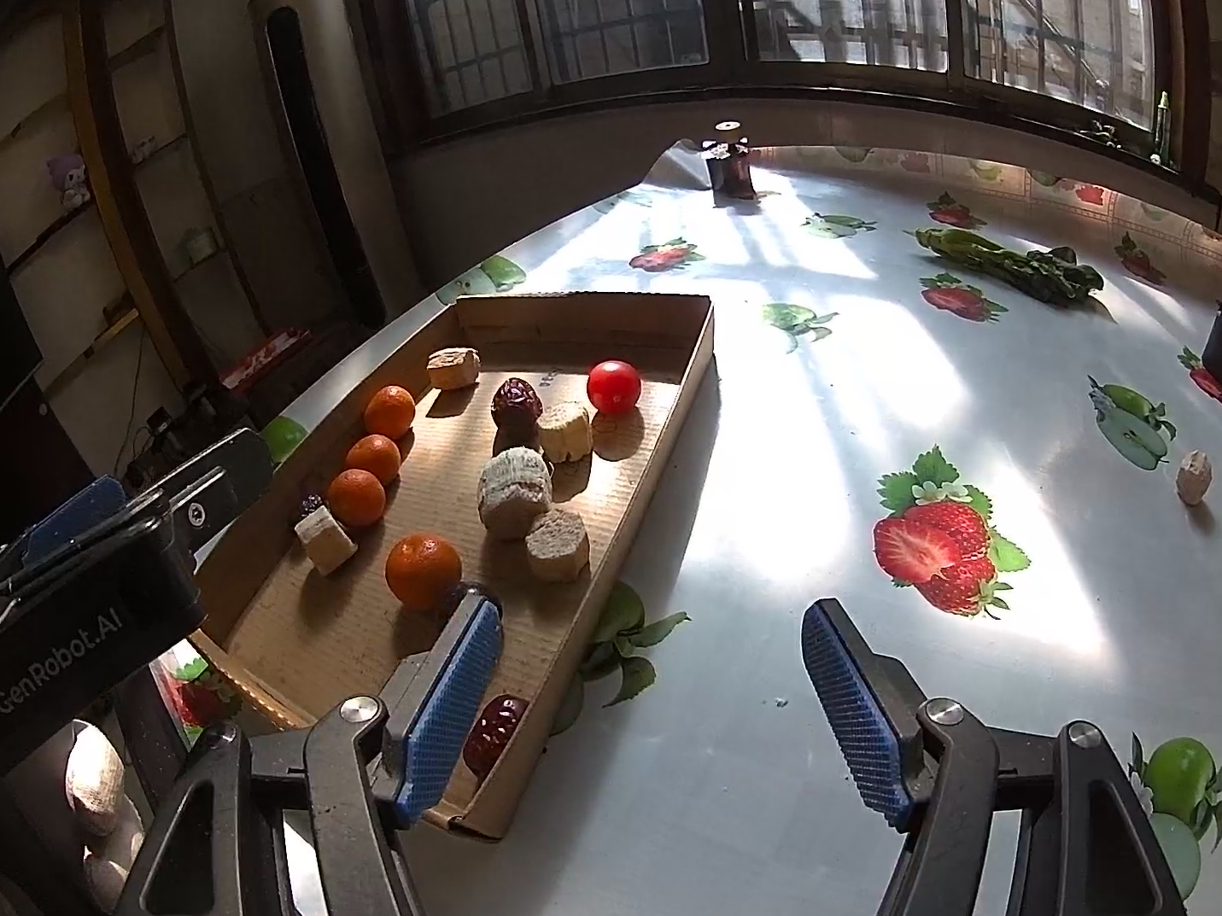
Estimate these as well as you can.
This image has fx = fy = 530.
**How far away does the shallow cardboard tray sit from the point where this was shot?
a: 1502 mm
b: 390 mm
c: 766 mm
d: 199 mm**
d

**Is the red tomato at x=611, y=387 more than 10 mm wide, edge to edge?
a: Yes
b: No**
a

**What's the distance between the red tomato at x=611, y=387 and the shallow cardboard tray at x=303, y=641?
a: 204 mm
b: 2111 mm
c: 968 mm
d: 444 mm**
a

